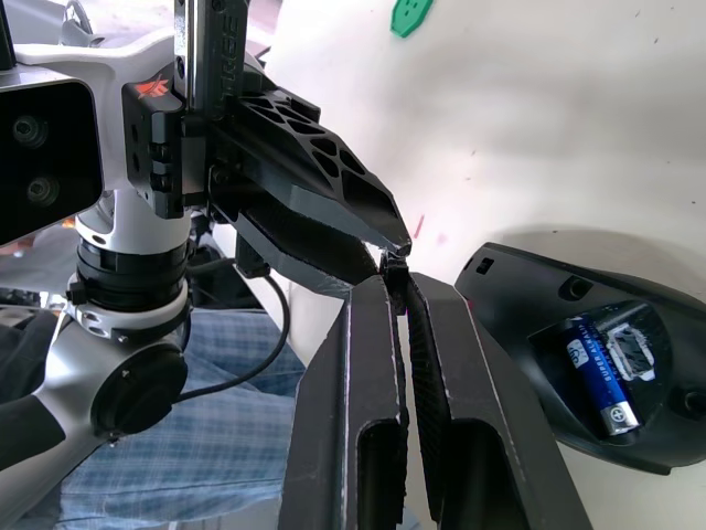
> How far would I have to move to get from the spot at (252, 414) to the spot at (556, 102) in a straight line in metres? Tell me briefly.
They're about 0.700 m apart.
> depth of the spot at (556, 265)
(in metres) Tell me briefly.
Maybe 0.149 m.
> How far back from the lens is the spot at (684, 346) in metres? Tell me briefly.
0.121 m from the camera.
> i need the depth for the spot at (84, 414)
(in metres) Tell me briefly.
About 0.258 m from the camera.
> How far does the camera sit from the spot at (556, 102) in metres? Tell me briefly.
0.191 m, roughly.
